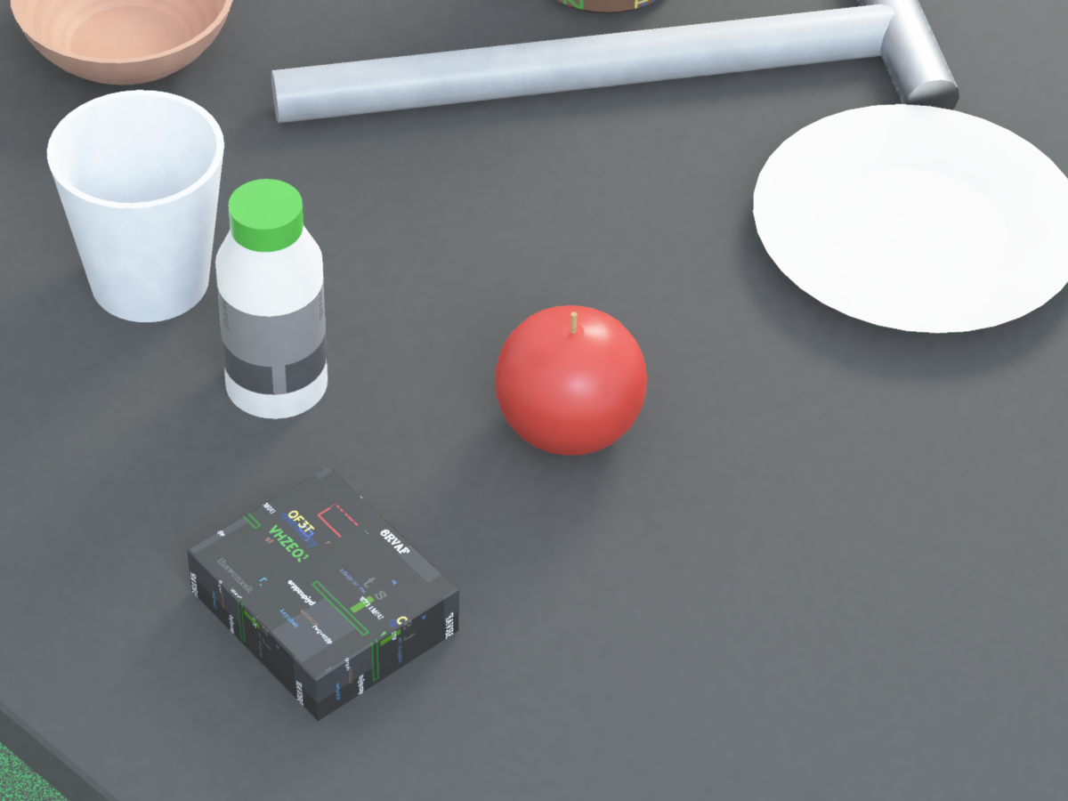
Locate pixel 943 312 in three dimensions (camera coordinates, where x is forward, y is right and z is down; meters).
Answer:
(1.236, 0.182, -0.039)

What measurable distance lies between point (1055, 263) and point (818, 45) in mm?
174

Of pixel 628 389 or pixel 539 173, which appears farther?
pixel 539 173

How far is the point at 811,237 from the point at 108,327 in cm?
32.0

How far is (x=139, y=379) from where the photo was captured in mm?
1213

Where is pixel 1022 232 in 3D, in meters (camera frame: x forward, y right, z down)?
(1.279, 0.224, -0.077)

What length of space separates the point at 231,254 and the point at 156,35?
10.11 inches

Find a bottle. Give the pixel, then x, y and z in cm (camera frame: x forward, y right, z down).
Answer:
(271,303), at (114.8, -10.8, -4.0)

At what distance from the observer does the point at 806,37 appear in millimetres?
1348

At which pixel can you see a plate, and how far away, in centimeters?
[916, 218], 128.8 centimeters

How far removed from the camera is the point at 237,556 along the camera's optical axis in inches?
43.72

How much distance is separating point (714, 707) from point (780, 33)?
0.390m

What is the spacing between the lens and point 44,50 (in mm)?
1311

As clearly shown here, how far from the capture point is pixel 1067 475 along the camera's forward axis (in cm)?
118.8

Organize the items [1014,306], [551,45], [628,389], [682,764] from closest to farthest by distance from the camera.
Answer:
1. [682,764]
2. [628,389]
3. [1014,306]
4. [551,45]

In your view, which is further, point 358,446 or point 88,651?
point 358,446

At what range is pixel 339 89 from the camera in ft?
4.311

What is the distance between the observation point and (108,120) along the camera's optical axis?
122.3cm

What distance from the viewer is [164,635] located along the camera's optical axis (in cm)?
111.7
